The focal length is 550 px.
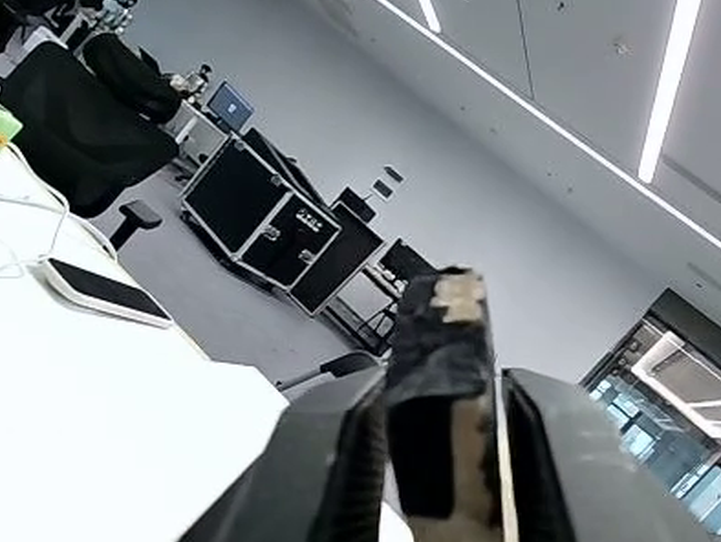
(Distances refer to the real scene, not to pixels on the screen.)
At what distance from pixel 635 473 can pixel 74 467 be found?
0.470m

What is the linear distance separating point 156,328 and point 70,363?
0.202 m

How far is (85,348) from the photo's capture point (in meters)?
0.608

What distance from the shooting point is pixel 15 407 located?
461 mm

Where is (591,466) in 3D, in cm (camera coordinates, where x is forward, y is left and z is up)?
(6.2, -2.8, -2.4)

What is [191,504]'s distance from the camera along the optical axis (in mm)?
483

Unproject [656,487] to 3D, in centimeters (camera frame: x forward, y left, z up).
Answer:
(5.7, -3.4, -2.5)

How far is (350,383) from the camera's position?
3.57 inches

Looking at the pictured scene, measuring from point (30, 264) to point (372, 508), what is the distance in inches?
28.45

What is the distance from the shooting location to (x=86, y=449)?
46.7 cm

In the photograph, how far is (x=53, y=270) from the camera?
0.685 metres

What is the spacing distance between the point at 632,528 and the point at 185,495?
50.8cm

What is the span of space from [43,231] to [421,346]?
0.837 m

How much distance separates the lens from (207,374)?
2.451ft

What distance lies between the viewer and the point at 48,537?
0.365m

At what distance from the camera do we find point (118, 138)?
2054mm

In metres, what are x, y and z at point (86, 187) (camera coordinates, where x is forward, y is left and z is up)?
(1.964, 0.856, 0.250)

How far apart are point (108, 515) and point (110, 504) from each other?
1.4 centimetres
